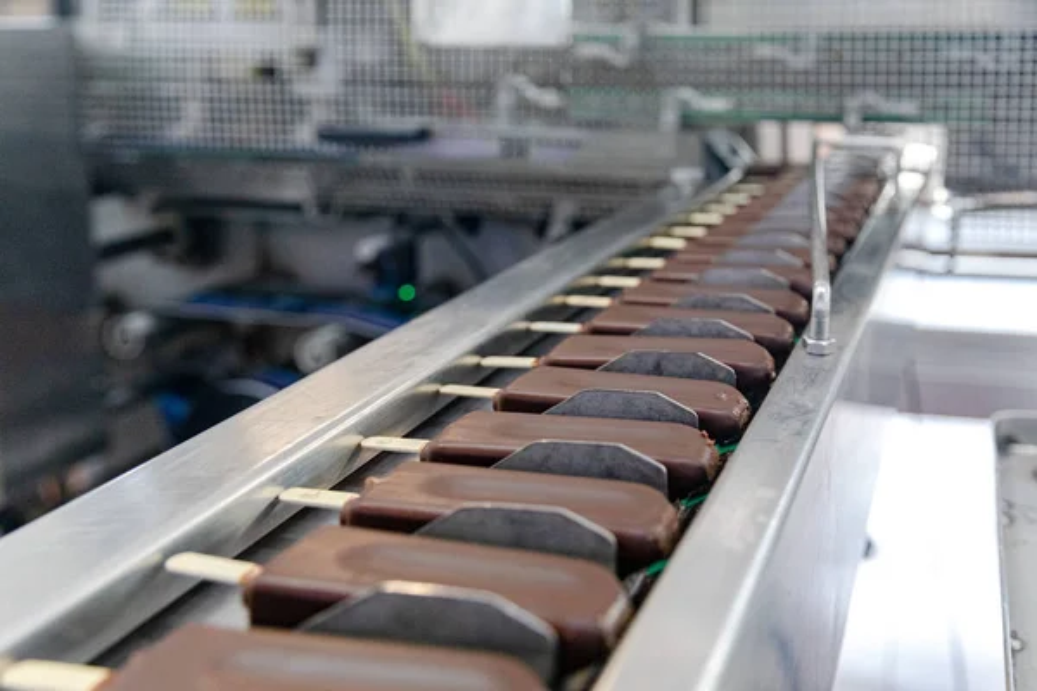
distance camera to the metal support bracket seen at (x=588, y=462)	24.1 inches
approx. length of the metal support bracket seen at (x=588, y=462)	2.2 inches
